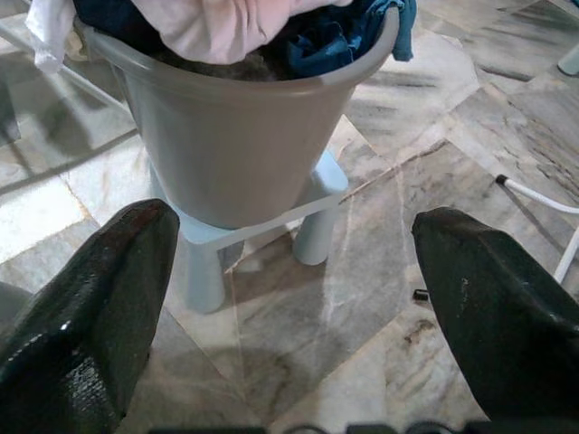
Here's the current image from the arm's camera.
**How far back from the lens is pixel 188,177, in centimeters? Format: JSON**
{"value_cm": 47.4}

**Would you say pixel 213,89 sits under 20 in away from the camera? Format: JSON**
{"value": true}

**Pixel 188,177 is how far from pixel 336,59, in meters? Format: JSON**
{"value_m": 0.233}

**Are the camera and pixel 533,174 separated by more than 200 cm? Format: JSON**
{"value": false}

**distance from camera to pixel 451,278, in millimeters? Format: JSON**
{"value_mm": 82}

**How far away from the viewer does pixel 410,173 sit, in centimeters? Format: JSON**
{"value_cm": 107.9}

